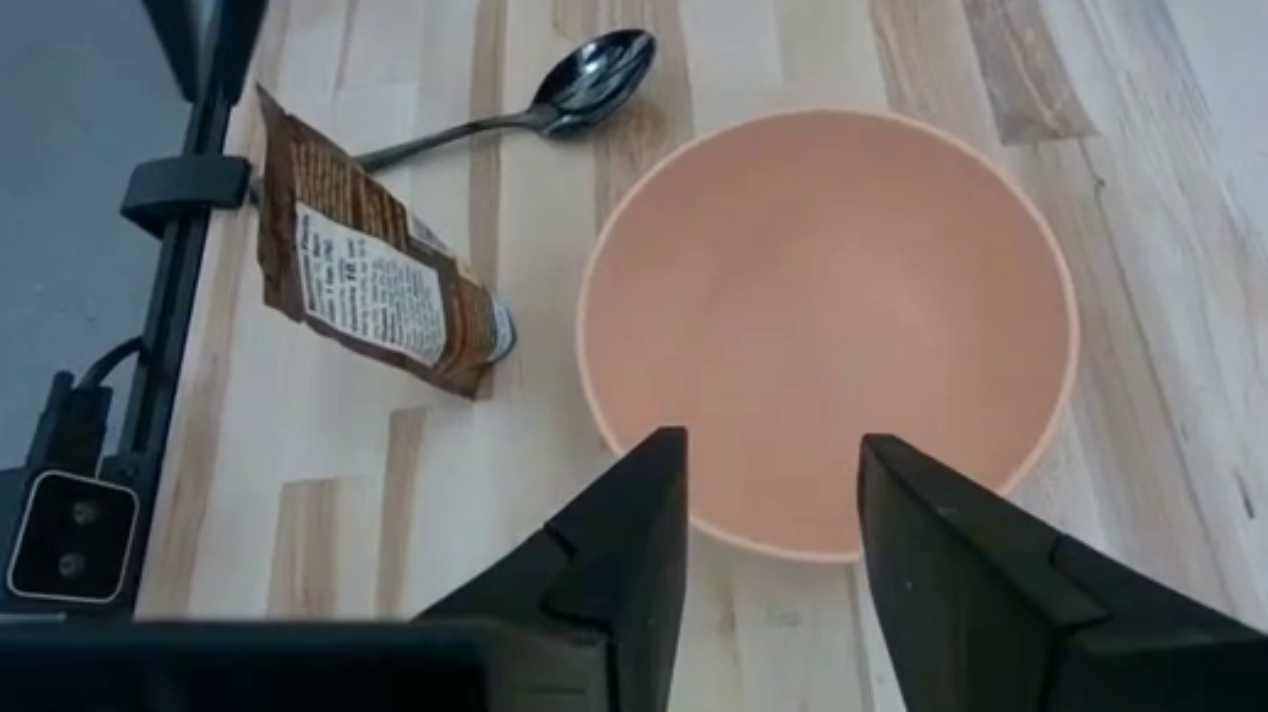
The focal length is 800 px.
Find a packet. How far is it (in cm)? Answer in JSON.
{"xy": [368, 280], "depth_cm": 25.5}
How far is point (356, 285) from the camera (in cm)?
25.0
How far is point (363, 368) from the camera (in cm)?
33.4
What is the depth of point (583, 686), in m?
0.051
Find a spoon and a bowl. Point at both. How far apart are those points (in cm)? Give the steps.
Spoon: pixel (591, 81), depth ≈ 34.9 cm
Bowl: pixel (826, 302), depth ≈ 30.4 cm
Offset in the image plane ≈ 13.8 cm
Depth offset = 34.9 - 30.4 = 4.5 cm
Distance = sqrt(offset in the image plane^2 + depth offset^2) = sqrt(13.8^2 + 4.5^2) = 14.5 cm
